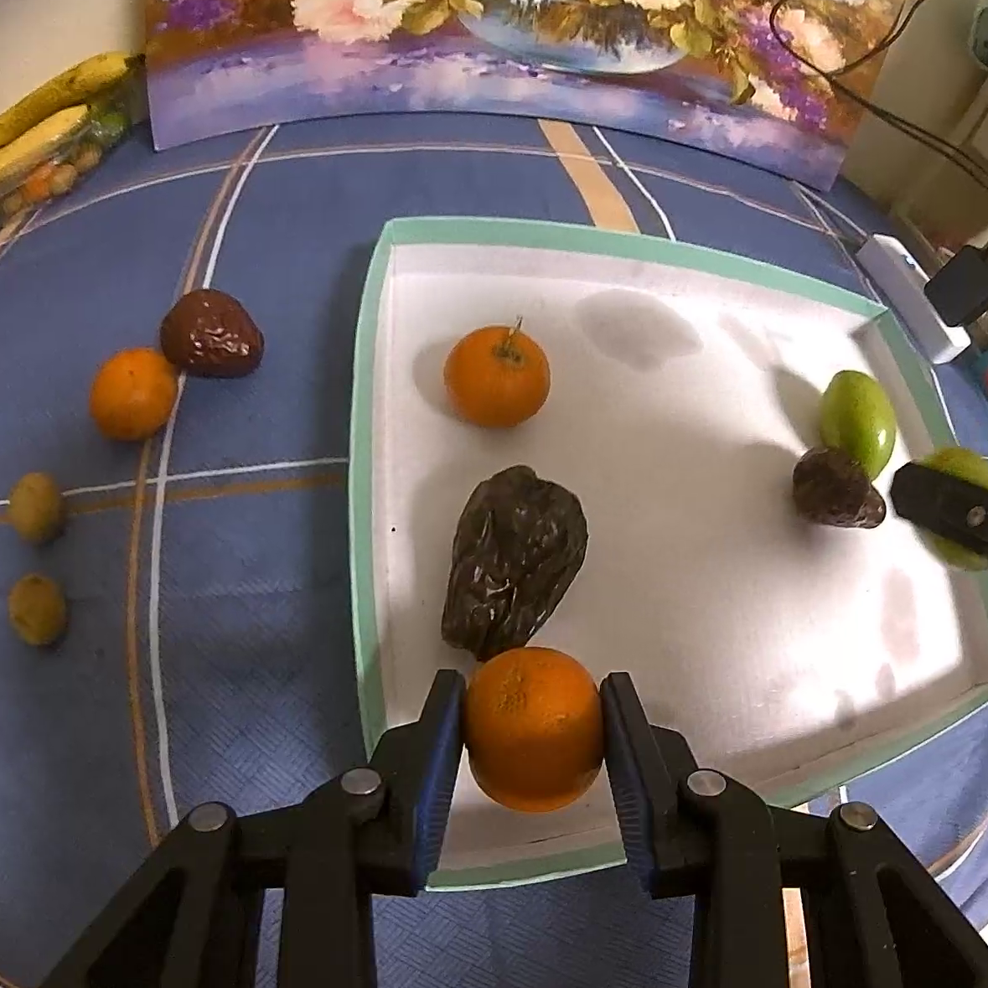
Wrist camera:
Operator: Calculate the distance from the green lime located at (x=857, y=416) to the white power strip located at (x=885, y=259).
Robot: 247 millimetres.
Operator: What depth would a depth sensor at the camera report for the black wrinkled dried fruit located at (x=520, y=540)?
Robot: 134 millimetres.
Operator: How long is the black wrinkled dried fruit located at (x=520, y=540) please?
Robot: 52 millimetres.
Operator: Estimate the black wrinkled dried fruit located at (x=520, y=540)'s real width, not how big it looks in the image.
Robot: 34 millimetres.
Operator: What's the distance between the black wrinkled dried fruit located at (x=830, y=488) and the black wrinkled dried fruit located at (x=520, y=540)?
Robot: 125 millimetres.
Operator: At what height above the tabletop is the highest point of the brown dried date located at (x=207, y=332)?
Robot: 25 millimetres.
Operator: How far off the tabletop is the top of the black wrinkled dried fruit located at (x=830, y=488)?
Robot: 31 millimetres.
